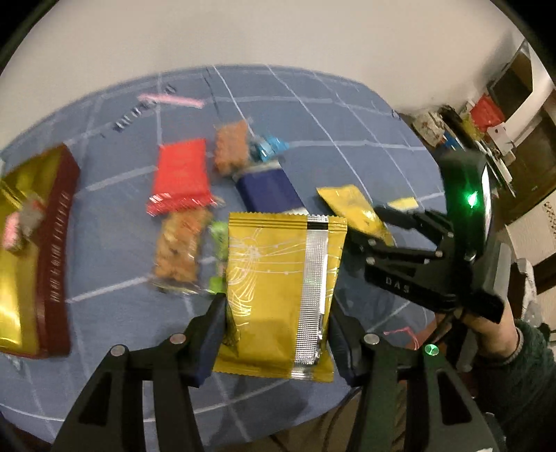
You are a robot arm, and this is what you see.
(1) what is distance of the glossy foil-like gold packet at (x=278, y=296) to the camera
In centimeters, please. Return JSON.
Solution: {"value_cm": 10.1}
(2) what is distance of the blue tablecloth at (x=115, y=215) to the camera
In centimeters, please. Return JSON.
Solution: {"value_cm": 17.8}
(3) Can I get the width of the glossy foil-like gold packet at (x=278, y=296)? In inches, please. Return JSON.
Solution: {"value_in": 2.1}
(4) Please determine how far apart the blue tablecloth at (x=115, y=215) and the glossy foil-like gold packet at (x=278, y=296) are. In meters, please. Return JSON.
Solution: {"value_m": 0.193}
